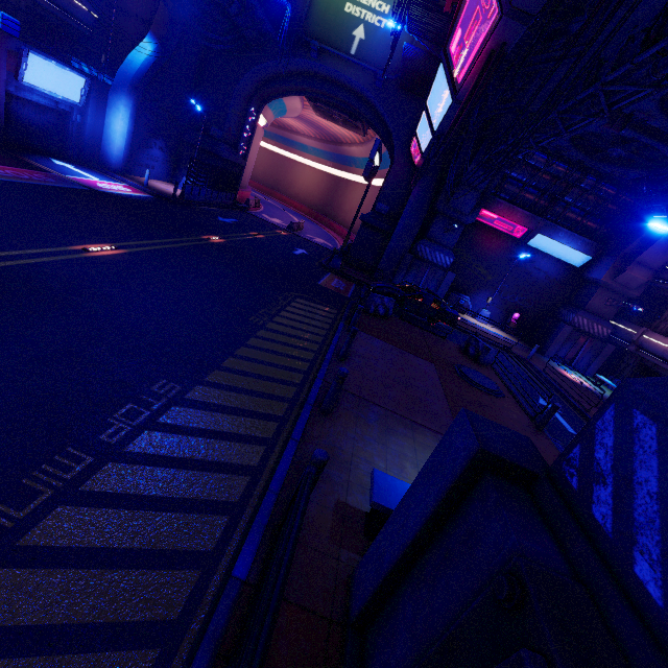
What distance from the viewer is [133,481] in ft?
14.3

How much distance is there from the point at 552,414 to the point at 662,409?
34.1 feet

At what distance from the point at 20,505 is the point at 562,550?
202 inches

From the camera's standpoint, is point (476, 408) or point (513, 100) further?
point (513, 100)

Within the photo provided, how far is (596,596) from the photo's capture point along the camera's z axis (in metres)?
1.91

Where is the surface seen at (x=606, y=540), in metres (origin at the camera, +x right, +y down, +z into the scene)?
(1.71, 1.29, 2.09)

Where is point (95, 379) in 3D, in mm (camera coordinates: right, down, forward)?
(-4031, 767, 5645)

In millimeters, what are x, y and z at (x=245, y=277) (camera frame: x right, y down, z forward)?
(-3668, -2366, 13891)

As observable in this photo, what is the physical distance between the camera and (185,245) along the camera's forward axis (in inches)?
566

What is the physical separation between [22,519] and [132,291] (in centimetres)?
651

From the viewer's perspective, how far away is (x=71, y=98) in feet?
61.6

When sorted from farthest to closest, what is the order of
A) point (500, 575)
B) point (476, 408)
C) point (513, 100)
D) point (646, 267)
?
point (646, 267)
point (513, 100)
point (476, 408)
point (500, 575)

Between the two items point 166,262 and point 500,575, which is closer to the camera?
point 500,575

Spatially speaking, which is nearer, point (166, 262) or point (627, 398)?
point (627, 398)

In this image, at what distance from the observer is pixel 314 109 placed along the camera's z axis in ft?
106

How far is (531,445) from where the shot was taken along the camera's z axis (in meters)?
3.15

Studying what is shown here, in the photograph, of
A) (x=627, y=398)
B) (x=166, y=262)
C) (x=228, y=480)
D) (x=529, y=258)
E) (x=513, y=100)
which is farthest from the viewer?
(x=529, y=258)

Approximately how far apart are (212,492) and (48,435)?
89.7 inches

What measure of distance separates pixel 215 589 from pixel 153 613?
609mm

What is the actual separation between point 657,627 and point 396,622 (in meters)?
2.09

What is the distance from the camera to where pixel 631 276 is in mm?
22844

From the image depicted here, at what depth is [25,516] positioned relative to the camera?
3559 millimetres

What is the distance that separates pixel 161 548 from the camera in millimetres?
3801
